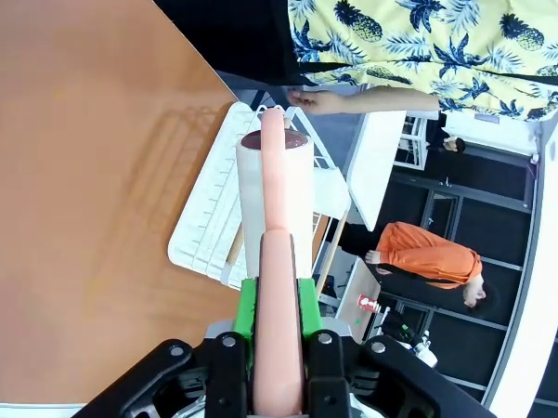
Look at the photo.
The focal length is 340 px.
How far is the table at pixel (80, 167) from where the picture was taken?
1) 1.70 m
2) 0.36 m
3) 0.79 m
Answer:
2) 0.36 m
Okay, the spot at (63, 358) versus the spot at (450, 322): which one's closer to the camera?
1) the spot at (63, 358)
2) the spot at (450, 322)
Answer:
1) the spot at (63, 358)
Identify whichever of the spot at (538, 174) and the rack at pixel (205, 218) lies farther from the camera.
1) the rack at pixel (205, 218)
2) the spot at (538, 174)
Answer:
2) the spot at (538, 174)
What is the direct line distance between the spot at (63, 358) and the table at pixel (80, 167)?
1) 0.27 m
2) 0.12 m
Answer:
1) 0.27 m
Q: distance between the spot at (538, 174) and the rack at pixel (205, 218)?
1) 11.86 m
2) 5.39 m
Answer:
2) 5.39 m
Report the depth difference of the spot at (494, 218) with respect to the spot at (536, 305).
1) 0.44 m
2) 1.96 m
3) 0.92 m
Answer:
3) 0.92 m
